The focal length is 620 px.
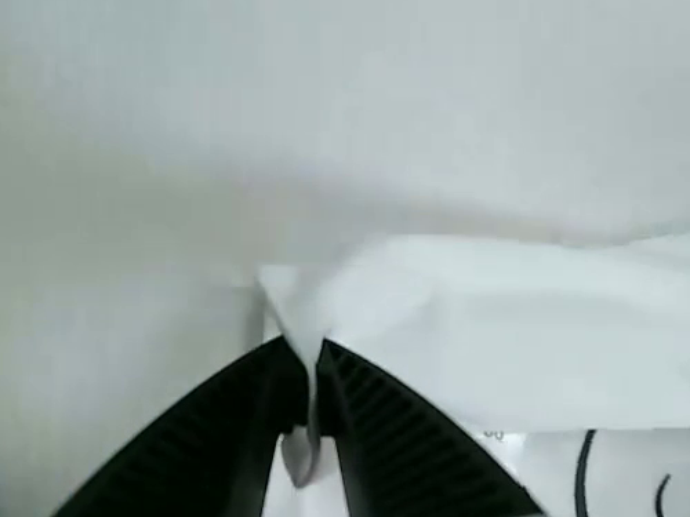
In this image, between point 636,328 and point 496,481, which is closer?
point 496,481

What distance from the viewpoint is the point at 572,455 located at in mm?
188

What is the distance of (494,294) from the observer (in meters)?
0.18

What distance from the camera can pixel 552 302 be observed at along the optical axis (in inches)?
7.06

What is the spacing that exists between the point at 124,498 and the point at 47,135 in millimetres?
137

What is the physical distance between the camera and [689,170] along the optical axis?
0.19m

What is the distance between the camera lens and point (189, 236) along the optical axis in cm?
18.8

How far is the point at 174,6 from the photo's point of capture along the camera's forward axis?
0.19 metres

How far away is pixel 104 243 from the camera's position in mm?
188

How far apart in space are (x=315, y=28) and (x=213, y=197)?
60 mm

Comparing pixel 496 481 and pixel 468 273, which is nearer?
pixel 496 481

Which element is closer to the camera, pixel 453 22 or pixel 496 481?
pixel 496 481

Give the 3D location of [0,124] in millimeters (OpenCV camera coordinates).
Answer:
(-103, -40, 188)

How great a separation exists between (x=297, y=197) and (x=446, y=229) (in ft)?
0.15

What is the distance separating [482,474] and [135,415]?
0.13 m

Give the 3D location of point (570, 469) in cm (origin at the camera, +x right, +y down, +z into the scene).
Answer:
(6.8, 6.4, 18.8)

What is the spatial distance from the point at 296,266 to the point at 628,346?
0.327ft

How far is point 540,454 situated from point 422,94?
0.374 feet

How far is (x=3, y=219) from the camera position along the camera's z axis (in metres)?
0.19

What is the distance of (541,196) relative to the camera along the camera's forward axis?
0.19 metres

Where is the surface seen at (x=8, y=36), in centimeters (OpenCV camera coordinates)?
(-10.1, -6.7, 18.9)
